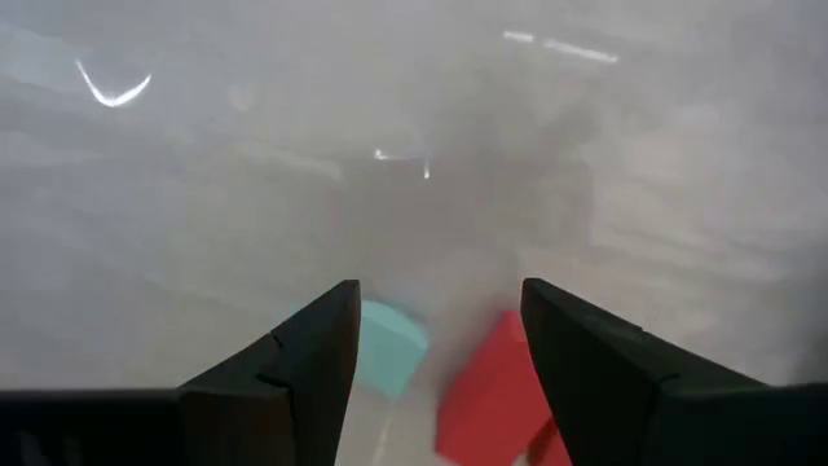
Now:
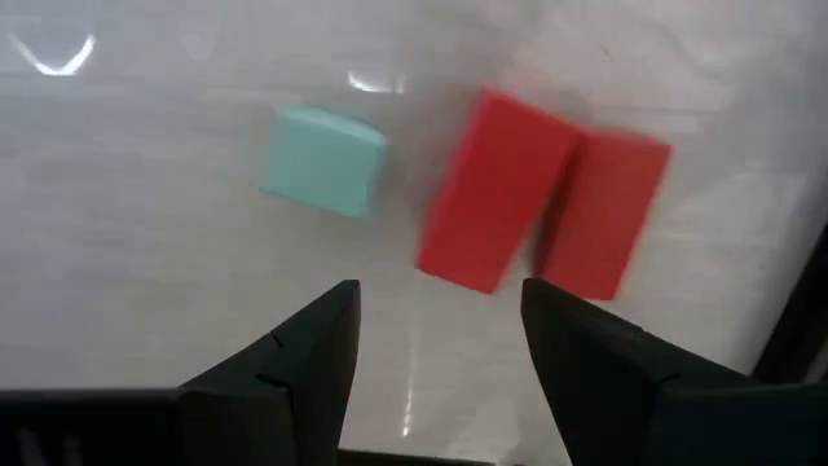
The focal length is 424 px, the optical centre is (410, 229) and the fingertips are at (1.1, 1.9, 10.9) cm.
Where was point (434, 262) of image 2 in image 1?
[451, 446]
